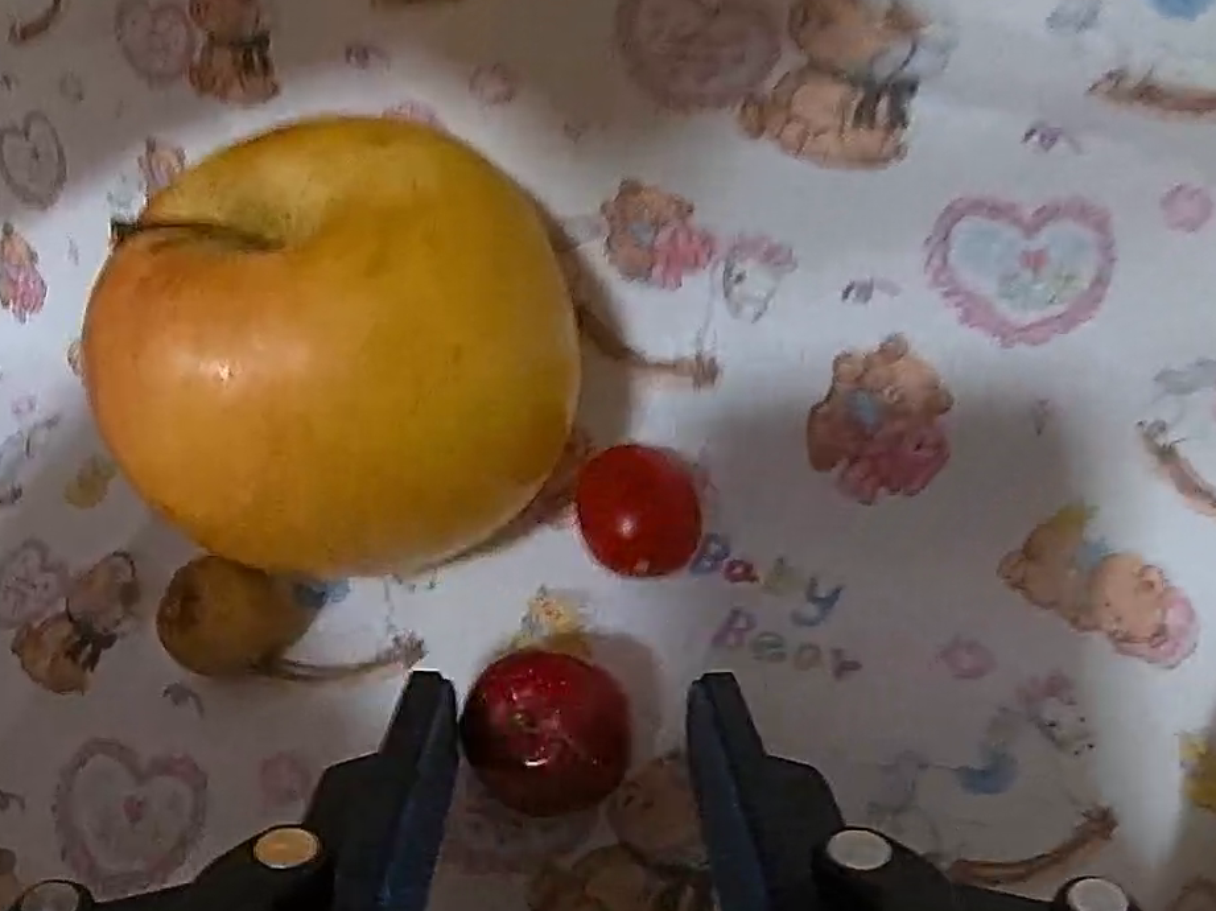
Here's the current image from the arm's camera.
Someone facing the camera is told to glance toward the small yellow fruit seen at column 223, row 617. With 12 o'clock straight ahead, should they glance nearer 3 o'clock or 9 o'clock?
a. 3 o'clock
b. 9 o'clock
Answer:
a
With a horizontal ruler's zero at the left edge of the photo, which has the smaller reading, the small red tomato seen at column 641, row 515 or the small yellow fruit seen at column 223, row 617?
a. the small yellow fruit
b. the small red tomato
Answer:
a
